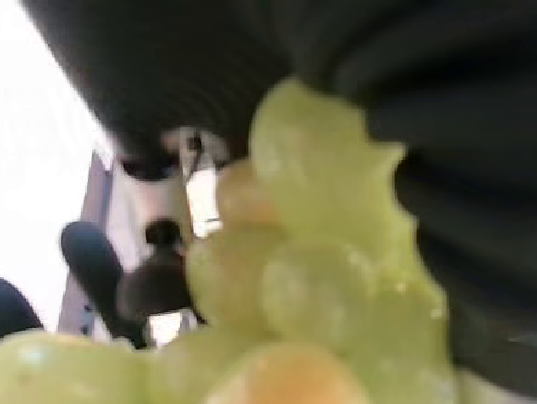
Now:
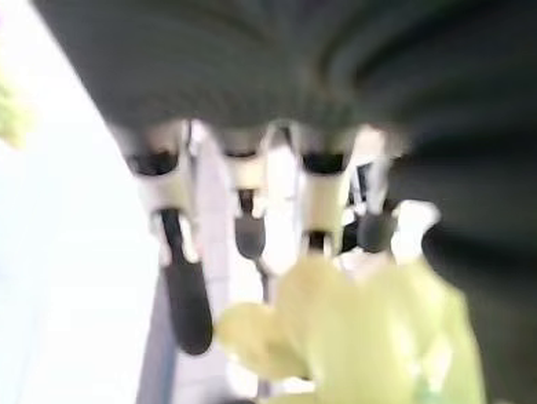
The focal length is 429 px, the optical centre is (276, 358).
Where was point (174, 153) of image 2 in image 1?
on the gripper
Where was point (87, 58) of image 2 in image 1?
on the gripper
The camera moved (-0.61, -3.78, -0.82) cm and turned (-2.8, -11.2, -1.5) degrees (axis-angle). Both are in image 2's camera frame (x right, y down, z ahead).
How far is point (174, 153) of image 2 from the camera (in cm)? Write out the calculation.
In image 1: it moves with the camera, so can't triangulate
Depth ≈ 10.4 cm
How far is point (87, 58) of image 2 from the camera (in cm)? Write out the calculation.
In image 1: it moves with the camera, so can't triangulate
Depth ≈ 7.3 cm
